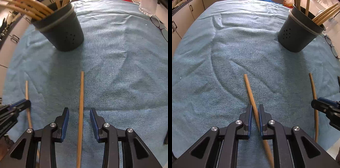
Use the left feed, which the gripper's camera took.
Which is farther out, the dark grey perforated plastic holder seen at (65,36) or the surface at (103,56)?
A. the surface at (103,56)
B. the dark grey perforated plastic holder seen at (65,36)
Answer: A.
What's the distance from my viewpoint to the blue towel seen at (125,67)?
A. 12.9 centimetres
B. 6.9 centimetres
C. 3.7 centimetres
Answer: A.
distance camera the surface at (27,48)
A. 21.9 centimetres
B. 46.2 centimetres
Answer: A.
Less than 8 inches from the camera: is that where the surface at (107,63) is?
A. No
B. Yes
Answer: B.
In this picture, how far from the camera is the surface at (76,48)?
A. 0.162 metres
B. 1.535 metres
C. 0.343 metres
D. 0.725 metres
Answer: A.
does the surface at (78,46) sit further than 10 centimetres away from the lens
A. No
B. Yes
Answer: B.
